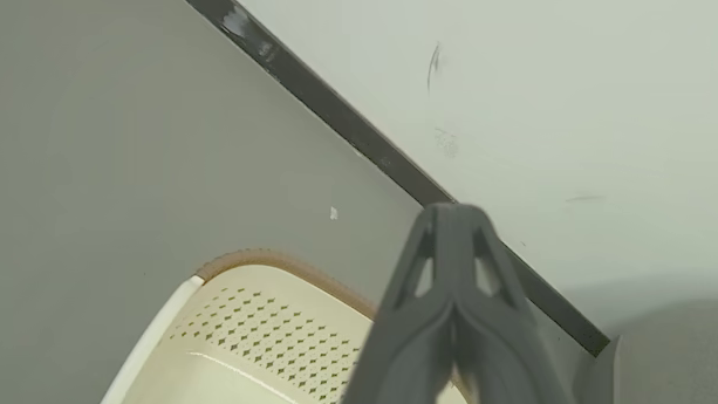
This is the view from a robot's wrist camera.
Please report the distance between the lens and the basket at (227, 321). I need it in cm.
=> 52.0 centimeters.
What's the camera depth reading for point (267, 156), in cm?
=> 70.1 centimeters.
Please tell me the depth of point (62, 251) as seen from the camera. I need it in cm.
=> 53.2 centimeters.
